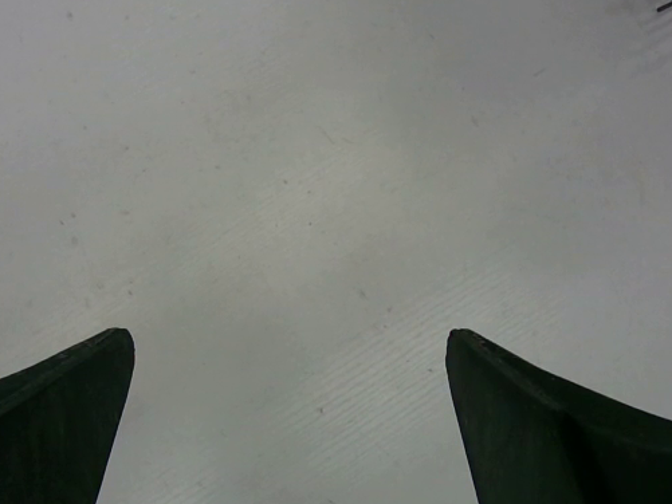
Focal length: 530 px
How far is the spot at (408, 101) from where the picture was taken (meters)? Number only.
0.361
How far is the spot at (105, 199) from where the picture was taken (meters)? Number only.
0.314
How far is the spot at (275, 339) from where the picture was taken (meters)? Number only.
0.325
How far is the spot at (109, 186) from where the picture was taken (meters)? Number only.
0.316
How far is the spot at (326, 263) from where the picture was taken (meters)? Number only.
0.337
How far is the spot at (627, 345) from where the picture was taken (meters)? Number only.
0.373
